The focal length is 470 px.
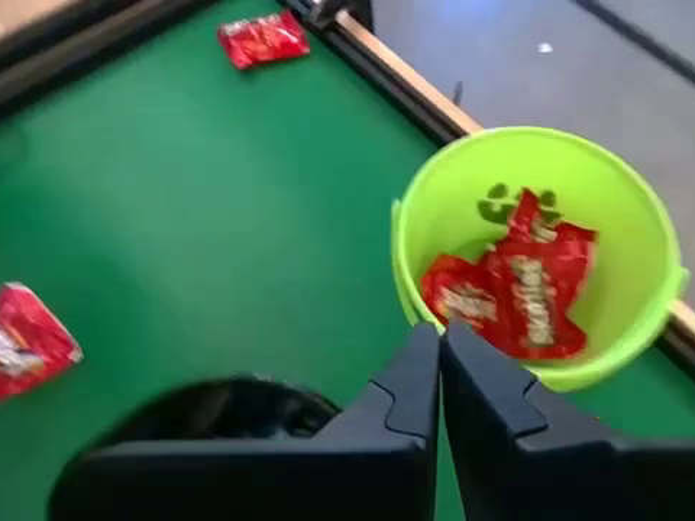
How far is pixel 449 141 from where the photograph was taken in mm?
391

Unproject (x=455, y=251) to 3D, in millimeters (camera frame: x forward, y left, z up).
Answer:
(342, -81, 7)

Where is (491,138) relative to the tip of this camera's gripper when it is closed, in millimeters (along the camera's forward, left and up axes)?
(158, -61, 90)

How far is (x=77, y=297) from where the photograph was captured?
1.255 ft

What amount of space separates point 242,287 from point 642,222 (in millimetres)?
278

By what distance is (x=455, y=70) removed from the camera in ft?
5.103

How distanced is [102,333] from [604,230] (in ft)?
1.185

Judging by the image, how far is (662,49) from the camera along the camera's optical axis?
1.512 meters

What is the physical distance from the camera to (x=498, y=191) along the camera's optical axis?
311mm

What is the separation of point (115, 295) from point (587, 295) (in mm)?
346

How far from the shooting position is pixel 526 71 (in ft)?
5.011

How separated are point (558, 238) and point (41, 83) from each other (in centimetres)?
47.1

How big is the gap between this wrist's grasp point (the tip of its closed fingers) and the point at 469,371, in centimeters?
3.2

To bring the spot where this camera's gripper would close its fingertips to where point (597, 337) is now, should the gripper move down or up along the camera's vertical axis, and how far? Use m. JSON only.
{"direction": "down", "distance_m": 0.028}

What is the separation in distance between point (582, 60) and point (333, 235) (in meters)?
1.557

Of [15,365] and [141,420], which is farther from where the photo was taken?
[15,365]

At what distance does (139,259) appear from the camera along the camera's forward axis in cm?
39.0

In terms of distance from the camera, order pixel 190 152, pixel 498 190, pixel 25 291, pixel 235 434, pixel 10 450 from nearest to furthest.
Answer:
pixel 235 434
pixel 498 190
pixel 10 450
pixel 25 291
pixel 190 152

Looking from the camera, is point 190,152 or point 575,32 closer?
point 190,152

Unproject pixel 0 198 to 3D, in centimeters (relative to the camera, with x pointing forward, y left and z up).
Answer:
(42.7, 28.9, 5.2)

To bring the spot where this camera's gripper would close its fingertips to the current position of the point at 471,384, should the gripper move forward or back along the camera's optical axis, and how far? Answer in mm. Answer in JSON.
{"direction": "back", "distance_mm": 34}

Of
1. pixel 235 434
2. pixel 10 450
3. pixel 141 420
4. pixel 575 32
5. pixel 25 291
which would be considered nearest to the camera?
pixel 141 420

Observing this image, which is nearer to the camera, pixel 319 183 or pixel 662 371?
pixel 662 371

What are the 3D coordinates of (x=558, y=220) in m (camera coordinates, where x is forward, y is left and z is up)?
(0.306, -0.143, 0.027)

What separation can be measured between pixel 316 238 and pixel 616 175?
0.222m

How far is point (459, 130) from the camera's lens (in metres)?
0.393

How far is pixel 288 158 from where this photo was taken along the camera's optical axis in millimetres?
416
